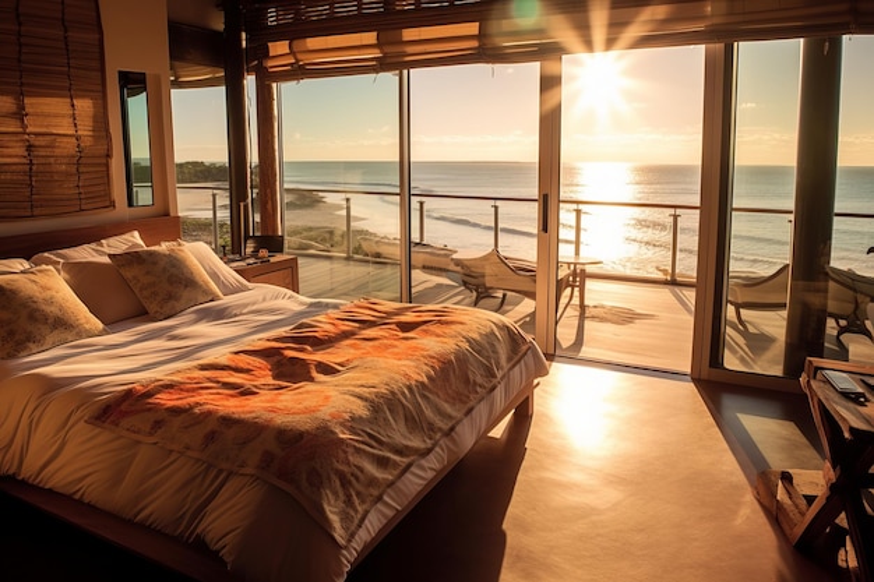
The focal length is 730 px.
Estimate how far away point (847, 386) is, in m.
2.592
